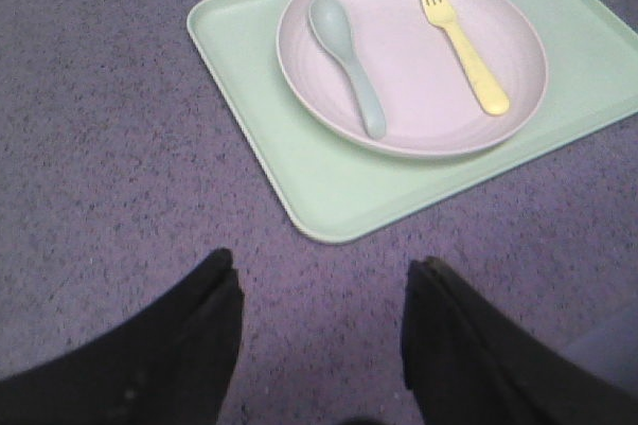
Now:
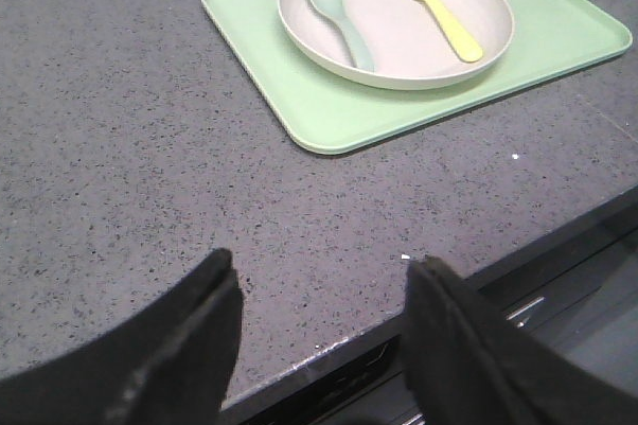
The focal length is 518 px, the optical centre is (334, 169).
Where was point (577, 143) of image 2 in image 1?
[610, 221]
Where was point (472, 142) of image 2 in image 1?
[493, 221]
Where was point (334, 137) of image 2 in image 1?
[339, 218]
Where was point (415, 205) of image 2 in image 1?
hidden
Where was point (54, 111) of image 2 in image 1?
[22, 184]
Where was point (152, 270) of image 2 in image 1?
hidden
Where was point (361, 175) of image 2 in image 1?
[370, 266]
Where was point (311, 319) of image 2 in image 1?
out of view
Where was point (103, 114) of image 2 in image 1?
[78, 188]
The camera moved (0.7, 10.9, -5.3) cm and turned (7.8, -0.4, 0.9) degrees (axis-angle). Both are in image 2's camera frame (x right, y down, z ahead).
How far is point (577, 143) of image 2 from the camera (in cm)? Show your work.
In image 1: (610, 221)
Lens distortion: small
Without the rotation = (610, 221) rotated by (-7.8, 0.4, -0.9) degrees = (622, 289)
Shift in y = 289 - 143 = 146 px
Pixels from centre = 289 - 169 = 120 px
Depth = (focal length * move down - pixels from centre * move ahead) / shift = (518 * 10.9 - 120 * (-5.3)) / 146 = (5646.2 - (-636)) / 146 = 6282.2 / 146 = 43.0 cm
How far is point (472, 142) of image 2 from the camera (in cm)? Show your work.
In image 1: (493, 221)
Lens distortion: small
Without the rotation = (493, 221) rotated by (-7.8, 0.4, -0.9) degrees = (502, 291)
Shift in y = 291 - 142 = 149 px
Pixels from centre = 291 - 169 = 122 px
Depth = (focal length * move down - pixels from centre * move ahead) / shift = (518 * 10.9 - 122 * (-5.3)) / 149 = (5646.2 - (-646.6)) / 149 = 6292.8 / 149 = 42.2 cm
